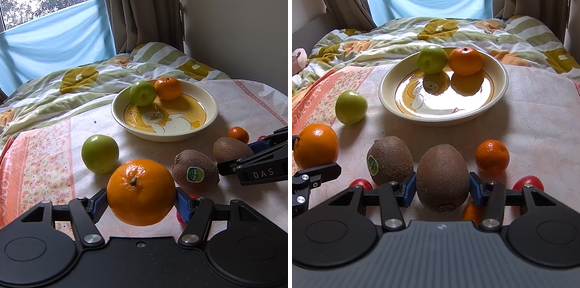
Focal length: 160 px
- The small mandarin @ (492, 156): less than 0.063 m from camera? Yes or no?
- no
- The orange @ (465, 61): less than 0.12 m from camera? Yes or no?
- no
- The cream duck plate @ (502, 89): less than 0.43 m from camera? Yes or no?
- yes
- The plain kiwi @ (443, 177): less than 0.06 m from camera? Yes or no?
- no
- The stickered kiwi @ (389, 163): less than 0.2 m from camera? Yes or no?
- yes
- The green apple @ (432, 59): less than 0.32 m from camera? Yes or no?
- yes
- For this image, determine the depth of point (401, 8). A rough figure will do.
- About 1.13 m.
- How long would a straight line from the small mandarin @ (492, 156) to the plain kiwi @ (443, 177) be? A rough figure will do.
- Looks like 0.07 m.
